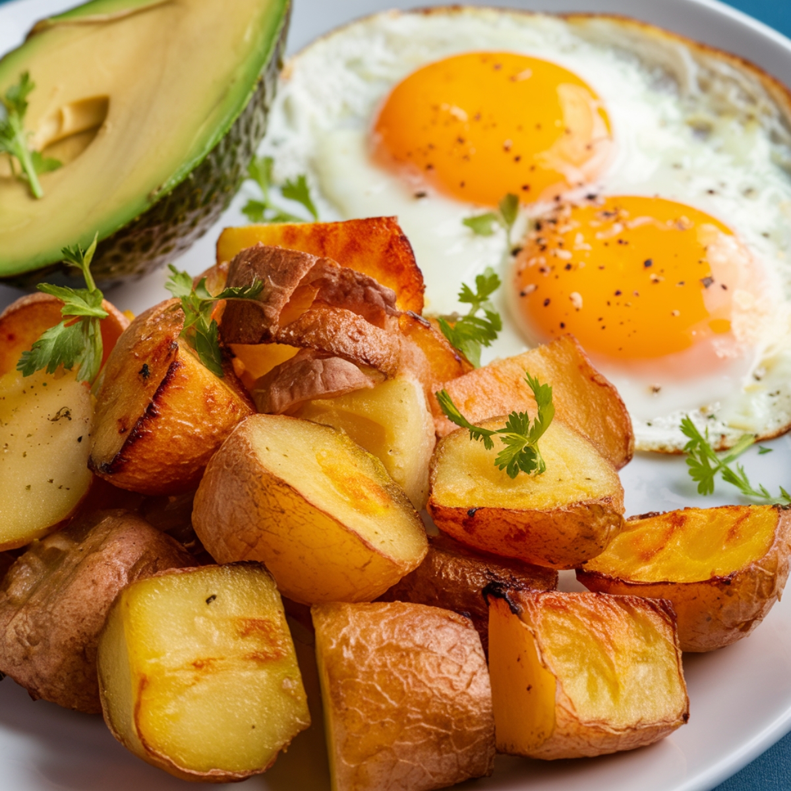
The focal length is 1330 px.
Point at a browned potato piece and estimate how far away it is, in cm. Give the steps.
Position in the image: (308, 511)
Edge pixels: (209, 465), (418, 563)
Apparent size = √((418 − 209)² + (563 − 465)²) = 231 px
Actual size ≈ 3.5 cm
Distance = focal length × actual size ÷ apparent size = 1330 × 3.5 ÷ 231 = 20.2 cm
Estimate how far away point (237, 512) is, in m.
0.198
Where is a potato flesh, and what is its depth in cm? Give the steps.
Position in the image: (203, 672)
Edge pixels: (161, 575), (248, 772)
Apparent size = √((248 − 161)² + (772 − 575)²) = 215 px
Actual size ≈ 3.1 cm
Distance = focal length × actual size ÷ apparent size = 1330 × 3.1 ÷ 215 = 19.2 cm
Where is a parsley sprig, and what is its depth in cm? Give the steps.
Position in the image: (72, 325)
Edge pixels: (53, 372), (94, 236)
Apparent size = √((94 − 53)² + (372 − 236)²) = 142 px
Actual size ≈ 2.4 cm
Distance = focal length × actual size ÷ apparent size = 1330 × 2.4 ÷ 142 = 22.5 cm
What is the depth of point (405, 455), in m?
0.213
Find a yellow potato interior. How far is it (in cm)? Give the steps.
Position in the image: (689, 545)
Edge pixels: (585, 564), (775, 527)
Apparent size = √((775 − 585)² + (564 − 527)²) = 194 px
Actual size ≈ 3.1 cm
Distance = focal length × actual size ÷ apparent size = 1330 × 3.1 ÷ 194 = 21.3 cm
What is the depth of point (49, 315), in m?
0.233
